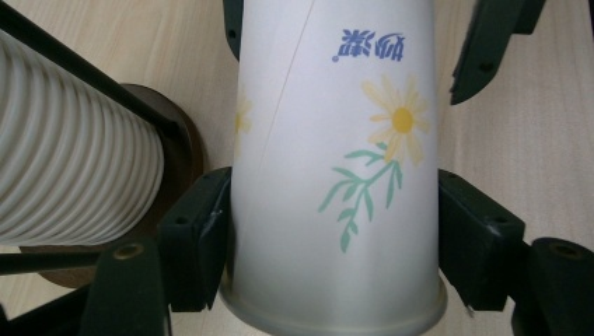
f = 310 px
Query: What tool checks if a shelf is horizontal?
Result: A spirit level
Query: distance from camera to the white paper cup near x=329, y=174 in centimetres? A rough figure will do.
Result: 6cm
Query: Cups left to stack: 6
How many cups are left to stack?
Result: There are 6 cups left to stack.
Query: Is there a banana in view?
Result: No, there is no banana in view.
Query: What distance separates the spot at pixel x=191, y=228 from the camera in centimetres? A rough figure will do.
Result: 6cm
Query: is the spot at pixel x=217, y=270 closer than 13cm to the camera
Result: yes
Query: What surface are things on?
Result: A light wood-look surface
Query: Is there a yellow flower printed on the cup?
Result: Yes, a yellow flower is printed on it.
